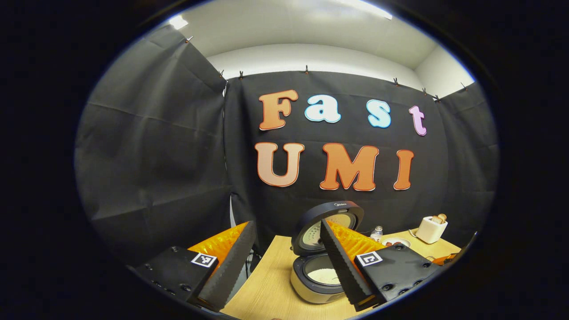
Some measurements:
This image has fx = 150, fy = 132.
Query: Is the spot at x=375, y=92 farther from the camera than the spot at x=312, y=254, or is it the other way around?
Result: The spot at x=375, y=92
Query: Is the spot at x=186, y=74 farther from the camera than the spot at x=333, y=74, or is it the other way around?
Result: The spot at x=333, y=74
Query: quick q: the spot at x=286, y=134 under 17 inches from the cam? (yes/no)
Result: No
Query: From this vantage point, how far off is the spot at x=319, y=128?
Result: 32.2 inches
Query: Distance of the spot at x=312, y=254 relative to the spot at x=319, y=128?
Result: 29.0 inches
Query: Say the depth of the spot at x=363, y=104.
Result: 29.5 inches
